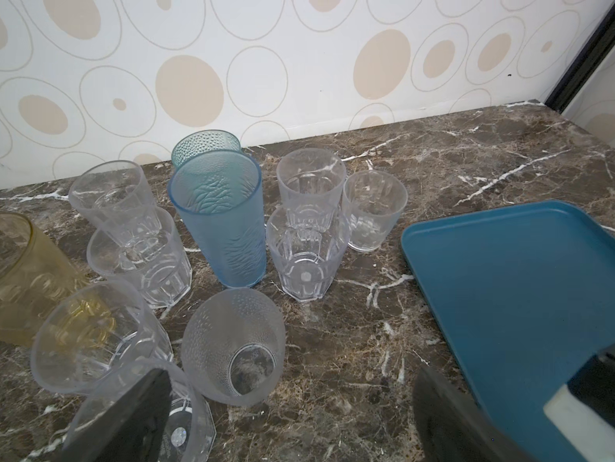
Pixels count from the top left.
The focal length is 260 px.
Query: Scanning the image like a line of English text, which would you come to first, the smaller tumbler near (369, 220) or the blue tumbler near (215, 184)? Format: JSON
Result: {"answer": "the blue tumbler"}
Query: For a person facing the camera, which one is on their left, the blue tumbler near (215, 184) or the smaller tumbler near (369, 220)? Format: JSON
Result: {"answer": "the smaller tumbler"}
